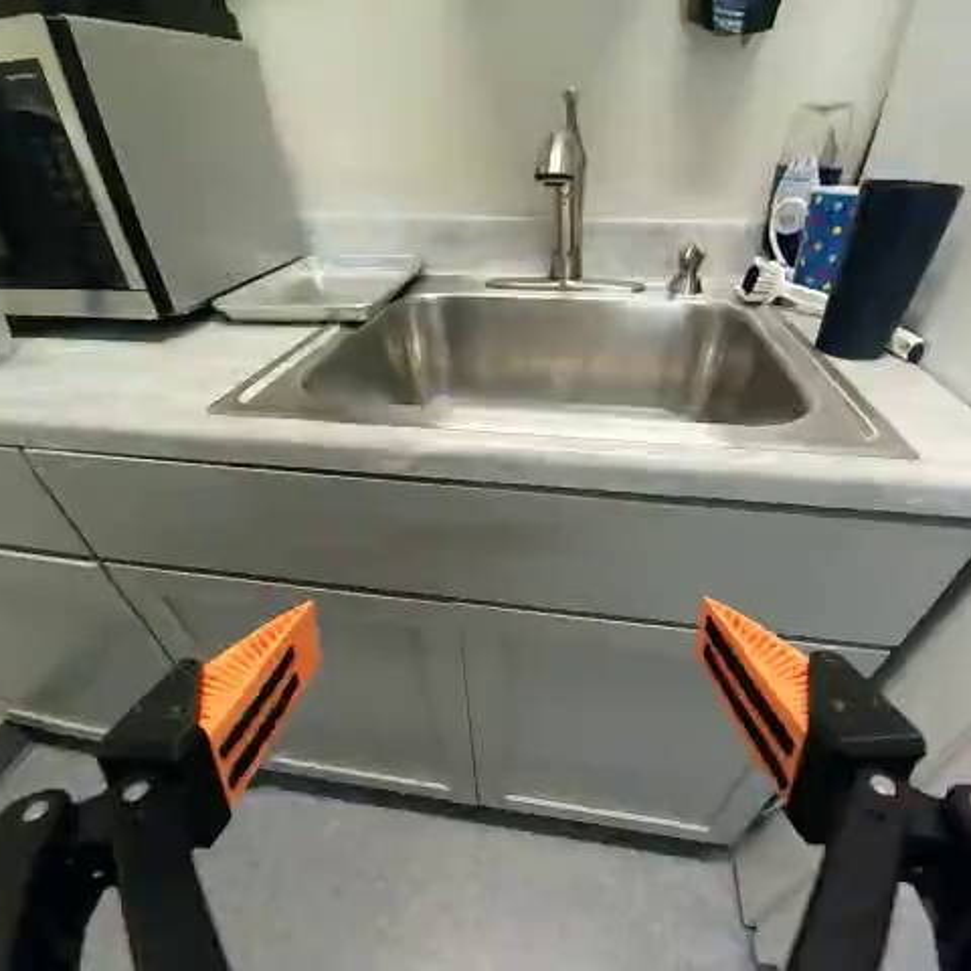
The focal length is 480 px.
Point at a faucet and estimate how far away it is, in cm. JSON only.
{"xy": [563, 160], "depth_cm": 52.8}
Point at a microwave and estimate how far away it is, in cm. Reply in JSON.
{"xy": [106, 152], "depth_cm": 49.7}
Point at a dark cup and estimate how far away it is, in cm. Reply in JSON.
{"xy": [901, 221], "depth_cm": 44.7}
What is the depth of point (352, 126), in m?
0.788
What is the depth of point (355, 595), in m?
0.551
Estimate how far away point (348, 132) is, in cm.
79.4
